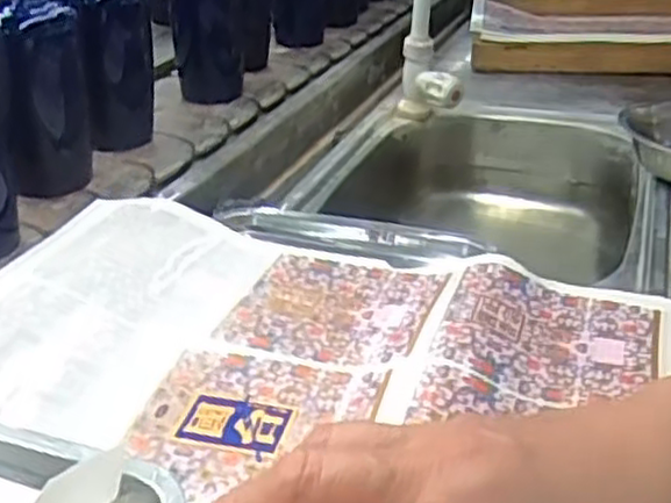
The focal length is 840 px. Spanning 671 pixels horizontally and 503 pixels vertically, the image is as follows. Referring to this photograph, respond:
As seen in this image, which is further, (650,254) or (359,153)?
(359,153)

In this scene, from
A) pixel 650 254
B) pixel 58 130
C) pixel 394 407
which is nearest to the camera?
pixel 394 407

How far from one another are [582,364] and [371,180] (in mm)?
511

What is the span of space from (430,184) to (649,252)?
1.362 ft

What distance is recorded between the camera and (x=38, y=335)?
564 mm

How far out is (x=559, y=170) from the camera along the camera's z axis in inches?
39.50

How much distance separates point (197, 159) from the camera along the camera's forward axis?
836mm

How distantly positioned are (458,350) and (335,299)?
12.9 centimetres

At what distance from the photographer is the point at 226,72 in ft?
3.495

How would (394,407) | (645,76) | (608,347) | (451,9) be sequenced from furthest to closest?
(451,9) > (645,76) > (608,347) > (394,407)

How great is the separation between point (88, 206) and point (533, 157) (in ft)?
1.817

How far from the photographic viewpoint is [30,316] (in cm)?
57.6

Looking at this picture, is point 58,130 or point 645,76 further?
point 645,76

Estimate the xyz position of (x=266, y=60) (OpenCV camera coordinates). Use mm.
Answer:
(-96, -268, 1172)

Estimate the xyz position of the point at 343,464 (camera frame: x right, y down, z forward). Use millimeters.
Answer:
(2, 58, 230)

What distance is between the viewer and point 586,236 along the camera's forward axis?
965 mm

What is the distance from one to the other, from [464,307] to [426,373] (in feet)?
0.262

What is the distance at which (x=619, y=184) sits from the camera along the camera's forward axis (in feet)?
3.236

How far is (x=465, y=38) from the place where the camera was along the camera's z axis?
1.389 m

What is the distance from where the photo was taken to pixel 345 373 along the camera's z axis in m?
0.551

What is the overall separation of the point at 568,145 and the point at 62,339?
26.09 inches

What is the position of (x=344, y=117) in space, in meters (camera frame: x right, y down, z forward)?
(0.013, -0.174, 1.085)

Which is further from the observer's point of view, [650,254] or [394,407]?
[650,254]
